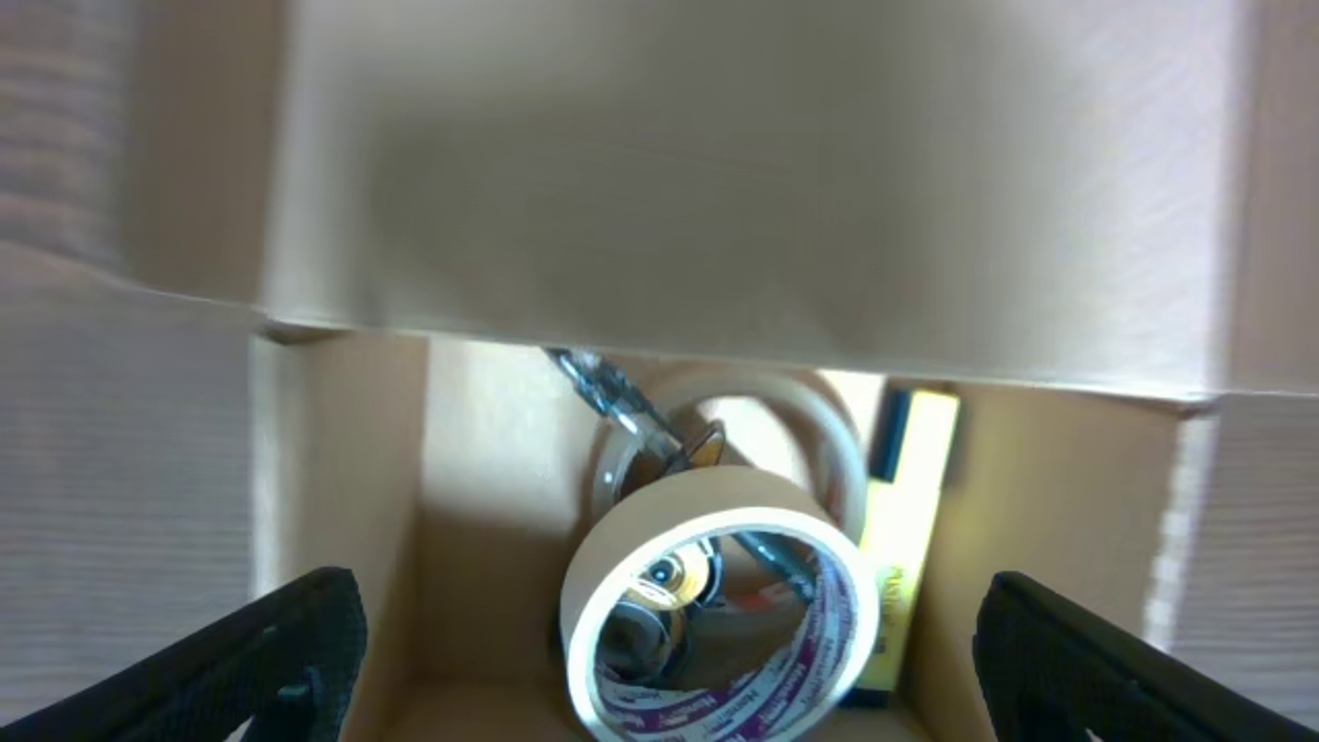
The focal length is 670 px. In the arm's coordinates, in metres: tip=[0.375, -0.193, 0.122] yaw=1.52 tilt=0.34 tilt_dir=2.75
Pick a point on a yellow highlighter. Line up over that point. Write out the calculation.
Yellow highlighter: pixel (909, 462)
Spot straight below the gripper: (617, 427)
Error right in the image ≈ 0.098 m
Error up in the image ≈ -0.013 m
Image right, in the arm's axes = (cos(yaw), sin(yaw)) = (cos(1.52), sin(1.52)) = (0.051, 0.999)
Image up, in the arm's axes = (-sin(yaw), cos(yaw)) = (-0.999, 0.051)
Move = error right × image right + error up × image up = 0.098 × (0.051, 0.999) + (-0.013) × (-0.999, 0.051) = (0.018, 0.097) m
New position = tip + move = (0.375, -0.193) + (0.018, 0.097) = (0.393, -0.096) m
Length of the move = √(0.018² + 0.097²) = 0.099 m
Lined up before the move (within 0.02 m)? 0.099 ≥ 0.02, so no
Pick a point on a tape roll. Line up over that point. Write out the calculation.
Tape roll: pixel (703, 503)
Spot straight below the gripper: (617, 427)
Error right in the image ≈ 0.021 m
Error up in the image ≈ -0.011 m
Image right, in the arm's axes = (cos(yaw), sin(yaw)) = (cos(1.52), sin(1.52)) = (0.051, 0.999)
Image up, in the arm's axes = (-sin(yaw), cos(yaw)) = (-0.999, 0.051)
Move = error right × image right + error up × image up = 0.021 × (0.051, 0.999) + (-0.011) × (-0.999, 0.051) = (0.012, 0.020) m
New position = tip + move = (0.375, -0.193) + (0.012, 0.020) = (0.387, -0.173) m
Length of the move = √(0.012² + 0.020²) = 0.023 m
Lined up before the move (within 0.02 m)? 0.023 ≥ 0.02, so no
